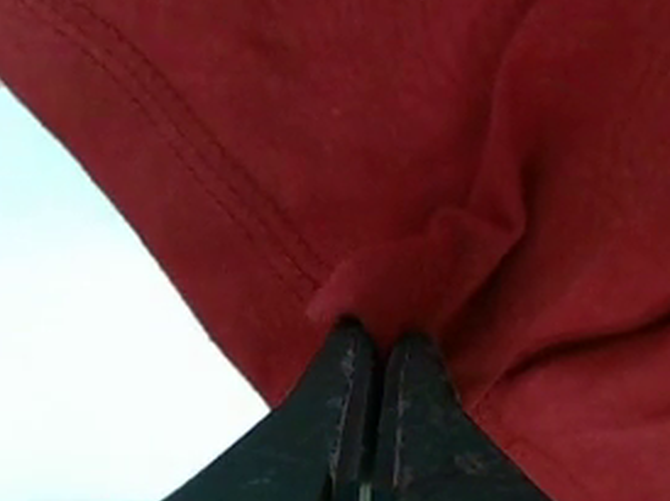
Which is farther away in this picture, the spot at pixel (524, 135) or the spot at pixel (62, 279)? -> the spot at pixel (62, 279)
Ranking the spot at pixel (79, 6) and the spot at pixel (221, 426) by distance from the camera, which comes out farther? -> the spot at pixel (221, 426)
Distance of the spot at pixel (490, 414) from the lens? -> 8.6 inches
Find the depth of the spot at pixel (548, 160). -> 6.6 inches
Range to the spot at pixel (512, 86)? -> 6.6 inches
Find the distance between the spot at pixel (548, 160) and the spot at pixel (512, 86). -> 0.6 inches
